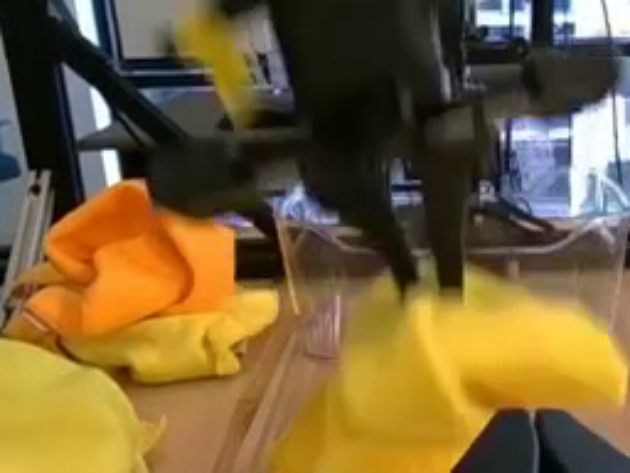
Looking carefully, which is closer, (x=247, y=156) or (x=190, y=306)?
(x=247, y=156)

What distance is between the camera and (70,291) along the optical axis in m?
0.61

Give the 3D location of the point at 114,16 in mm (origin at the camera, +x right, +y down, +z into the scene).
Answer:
(-756, -851, 3400)

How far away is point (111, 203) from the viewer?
63.6 centimetres

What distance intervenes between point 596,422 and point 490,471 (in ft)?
1.38

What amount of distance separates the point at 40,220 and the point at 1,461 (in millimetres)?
406

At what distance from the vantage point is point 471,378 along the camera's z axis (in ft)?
0.90

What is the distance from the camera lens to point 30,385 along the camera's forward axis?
0.43m

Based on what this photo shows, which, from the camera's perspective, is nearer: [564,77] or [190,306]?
[564,77]

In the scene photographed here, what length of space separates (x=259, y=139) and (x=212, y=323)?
30.3 cm

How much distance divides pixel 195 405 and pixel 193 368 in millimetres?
36

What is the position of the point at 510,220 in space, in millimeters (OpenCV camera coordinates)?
(146, -12, 584)

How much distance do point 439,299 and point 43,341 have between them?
380mm

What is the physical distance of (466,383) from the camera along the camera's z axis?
276mm

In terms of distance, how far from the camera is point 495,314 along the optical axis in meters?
0.29

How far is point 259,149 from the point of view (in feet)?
1.00

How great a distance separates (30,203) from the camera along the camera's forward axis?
0.77 m

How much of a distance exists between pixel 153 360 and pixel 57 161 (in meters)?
0.29

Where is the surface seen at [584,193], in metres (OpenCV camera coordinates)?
(0.210, -0.035, 0.603)

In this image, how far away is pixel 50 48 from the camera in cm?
75.6
